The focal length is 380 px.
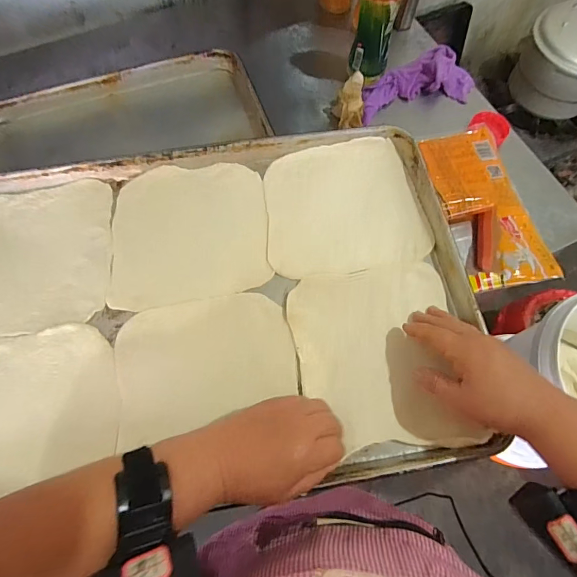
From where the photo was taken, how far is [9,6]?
28.60 inches

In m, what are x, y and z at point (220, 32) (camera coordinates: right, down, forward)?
(-0.136, -0.515, 0.771)

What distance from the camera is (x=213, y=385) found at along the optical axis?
41.0 centimetres

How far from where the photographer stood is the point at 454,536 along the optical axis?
109.5cm

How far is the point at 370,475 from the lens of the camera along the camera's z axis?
0.35m

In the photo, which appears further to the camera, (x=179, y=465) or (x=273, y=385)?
(x=273, y=385)

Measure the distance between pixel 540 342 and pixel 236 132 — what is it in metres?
0.60

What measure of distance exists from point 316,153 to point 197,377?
1.049ft

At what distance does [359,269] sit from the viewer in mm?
455

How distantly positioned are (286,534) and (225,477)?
0.427ft

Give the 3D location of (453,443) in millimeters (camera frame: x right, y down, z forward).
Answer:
(160, 150, 371)

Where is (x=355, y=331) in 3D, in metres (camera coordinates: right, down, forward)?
(0.075, 0.047, 0.426)

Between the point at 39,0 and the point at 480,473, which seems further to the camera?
the point at 480,473

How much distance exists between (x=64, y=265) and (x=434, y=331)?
1.376 ft

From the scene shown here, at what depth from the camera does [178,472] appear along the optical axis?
0.926 feet

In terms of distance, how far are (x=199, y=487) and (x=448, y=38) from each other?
1409mm

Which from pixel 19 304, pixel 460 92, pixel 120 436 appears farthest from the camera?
pixel 460 92

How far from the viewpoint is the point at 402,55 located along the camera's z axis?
765 mm

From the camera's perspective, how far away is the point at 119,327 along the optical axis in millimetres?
429

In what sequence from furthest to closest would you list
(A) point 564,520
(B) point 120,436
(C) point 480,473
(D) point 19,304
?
(C) point 480,473
(D) point 19,304
(B) point 120,436
(A) point 564,520

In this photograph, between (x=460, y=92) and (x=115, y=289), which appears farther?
(x=460, y=92)

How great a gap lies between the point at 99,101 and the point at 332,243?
1.388ft

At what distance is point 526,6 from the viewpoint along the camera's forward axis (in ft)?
4.06
